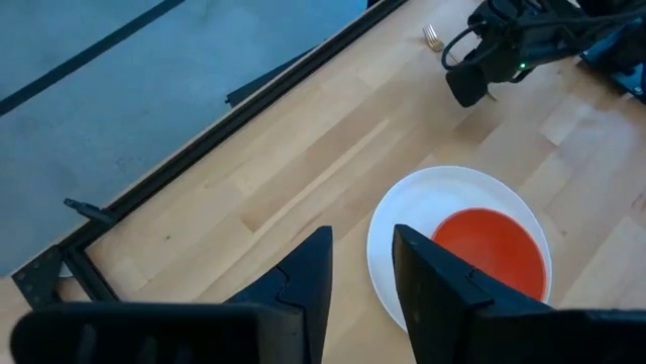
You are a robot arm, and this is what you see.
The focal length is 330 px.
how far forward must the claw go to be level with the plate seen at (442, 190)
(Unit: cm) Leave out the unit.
37.6

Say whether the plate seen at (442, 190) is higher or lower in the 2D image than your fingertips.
higher

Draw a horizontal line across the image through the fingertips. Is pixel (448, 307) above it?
no

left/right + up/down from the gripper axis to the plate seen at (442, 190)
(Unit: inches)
right: 6.6, then down: 4.9

